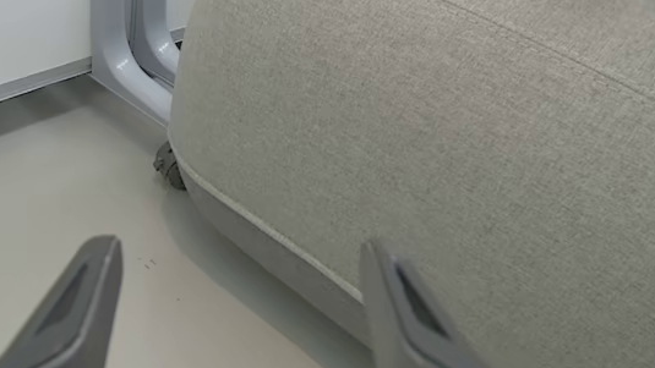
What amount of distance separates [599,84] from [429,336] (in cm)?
31.9

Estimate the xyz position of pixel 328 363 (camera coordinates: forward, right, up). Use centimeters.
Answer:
(57.2, 0.3, -17.5)

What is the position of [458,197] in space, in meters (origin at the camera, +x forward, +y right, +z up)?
(0.405, 0.084, -0.010)

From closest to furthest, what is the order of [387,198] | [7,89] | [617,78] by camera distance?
1. [617,78]
2. [387,198]
3. [7,89]

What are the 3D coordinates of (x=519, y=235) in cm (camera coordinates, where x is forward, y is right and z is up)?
(39.0, 11.8, -3.3)

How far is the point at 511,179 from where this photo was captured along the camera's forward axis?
38.5cm

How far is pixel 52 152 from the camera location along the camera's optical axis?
0.709 m

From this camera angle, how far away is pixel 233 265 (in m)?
0.638

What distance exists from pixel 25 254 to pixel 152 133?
0.889 feet

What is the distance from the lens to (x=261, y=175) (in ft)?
1.628

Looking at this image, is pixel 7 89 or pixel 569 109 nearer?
pixel 569 109

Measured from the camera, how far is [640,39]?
383mm

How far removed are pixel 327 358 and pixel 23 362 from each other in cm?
52.4

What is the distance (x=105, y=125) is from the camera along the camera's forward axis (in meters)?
0.780

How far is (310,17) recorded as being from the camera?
1.439 ft

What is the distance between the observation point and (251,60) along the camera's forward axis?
1.542ft

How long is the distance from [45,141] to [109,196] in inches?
5.19

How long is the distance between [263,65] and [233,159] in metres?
0.088

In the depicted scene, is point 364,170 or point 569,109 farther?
point 364,170

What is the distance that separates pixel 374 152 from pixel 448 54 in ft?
0.253

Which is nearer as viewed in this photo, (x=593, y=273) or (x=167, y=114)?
(x=593, y=273)

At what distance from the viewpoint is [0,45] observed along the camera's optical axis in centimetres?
63.4

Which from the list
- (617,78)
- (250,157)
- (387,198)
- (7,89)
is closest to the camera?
(617,78)
